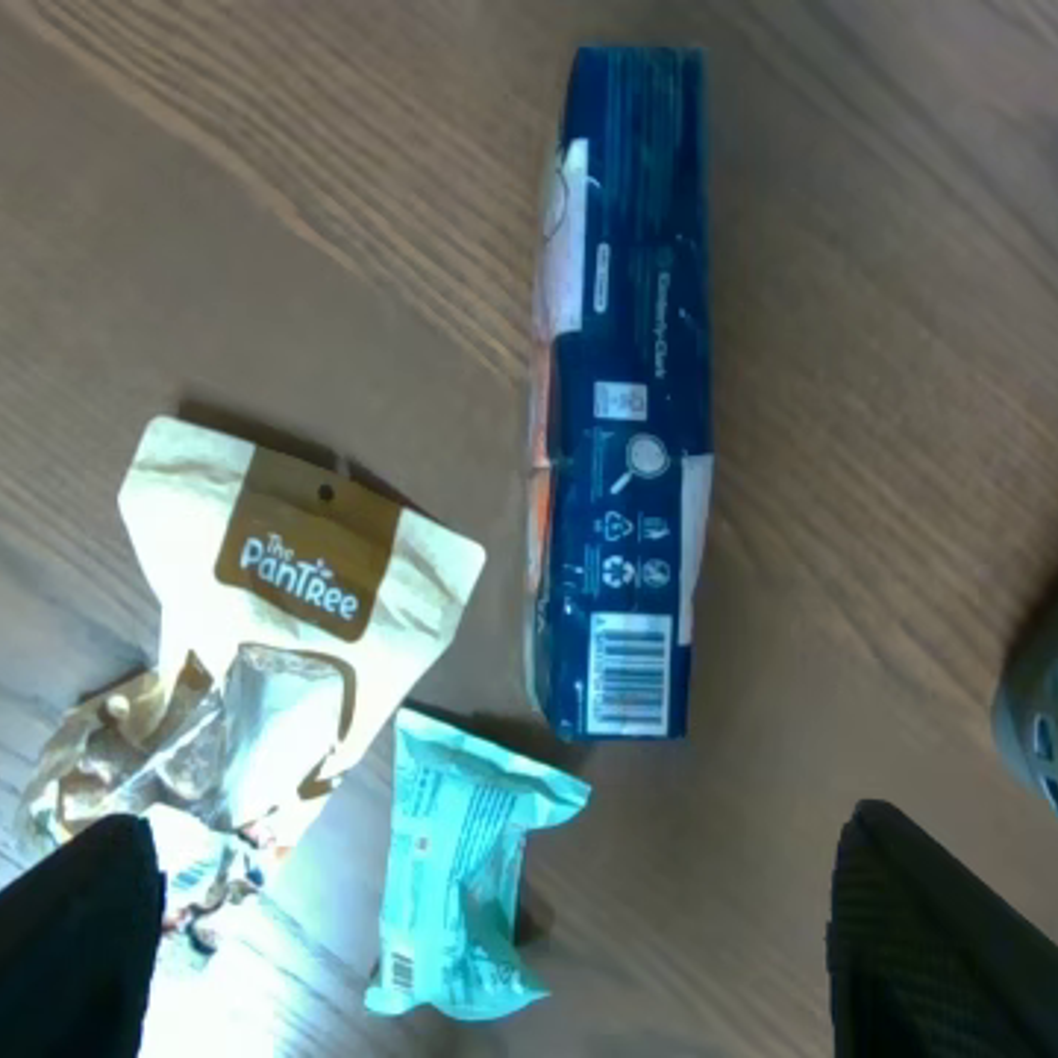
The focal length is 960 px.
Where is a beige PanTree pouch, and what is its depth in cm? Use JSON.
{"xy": [312, 583], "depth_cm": 38.7}
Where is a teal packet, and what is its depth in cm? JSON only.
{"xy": [477, 794], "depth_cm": 39.2}
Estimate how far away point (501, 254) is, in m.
0.434
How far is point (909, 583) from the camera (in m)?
0.445
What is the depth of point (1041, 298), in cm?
45.1
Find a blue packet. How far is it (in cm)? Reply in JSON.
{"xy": [621, 368], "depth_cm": 36.7}
